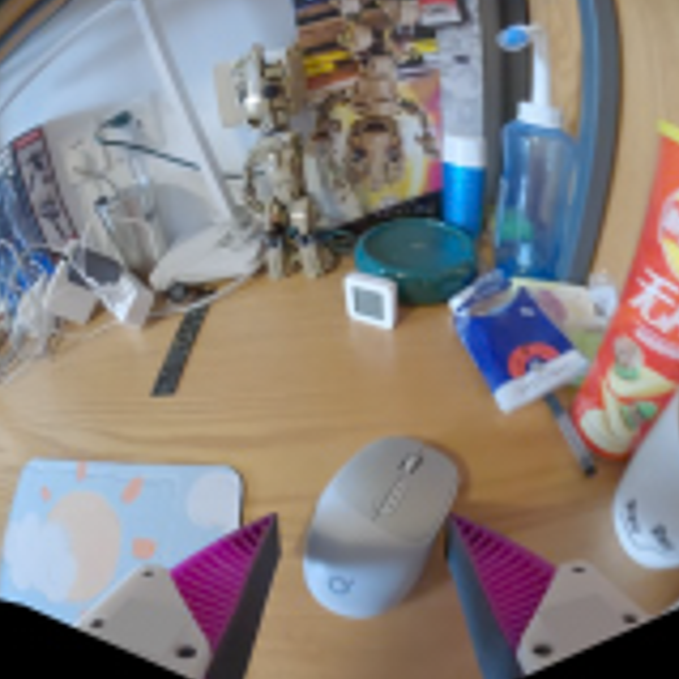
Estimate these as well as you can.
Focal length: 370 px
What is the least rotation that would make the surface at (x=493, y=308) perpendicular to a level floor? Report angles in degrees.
80 degrees
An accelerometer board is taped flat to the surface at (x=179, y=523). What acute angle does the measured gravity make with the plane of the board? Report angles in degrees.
89 degrees
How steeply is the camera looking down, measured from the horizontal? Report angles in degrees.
42 degrees
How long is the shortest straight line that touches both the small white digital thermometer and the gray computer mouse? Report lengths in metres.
0.134 meters
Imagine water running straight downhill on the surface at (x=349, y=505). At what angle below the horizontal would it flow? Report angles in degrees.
3 degrees
